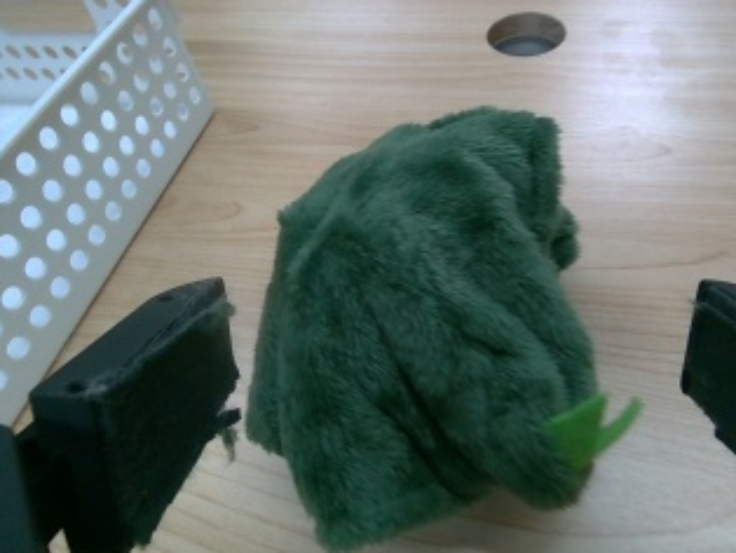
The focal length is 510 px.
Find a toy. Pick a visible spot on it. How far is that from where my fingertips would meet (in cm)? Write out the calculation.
Where the fingertips would meet: pixel (456, 301), depth ≈ 11.2 cm
Toy: pixel (434, 331), depth ≈ 12.3 cm
Forward = object depth - fingertip depth = 12.3 - 11.2 = 1.1 cm
Right of the fingertips ≈ -0.4 cm
Down from the fingertips ≈ 0.8 cm
Straight-line distance = √(forward² + right² + down²) = √(1.1² + (-0.4)² + 0.8²) = 1.4 cm
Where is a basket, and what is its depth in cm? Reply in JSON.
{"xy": [24, 202], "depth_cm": 20.0}
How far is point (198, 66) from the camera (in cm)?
35.2
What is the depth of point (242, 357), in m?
0.218
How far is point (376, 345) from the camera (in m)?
0.127
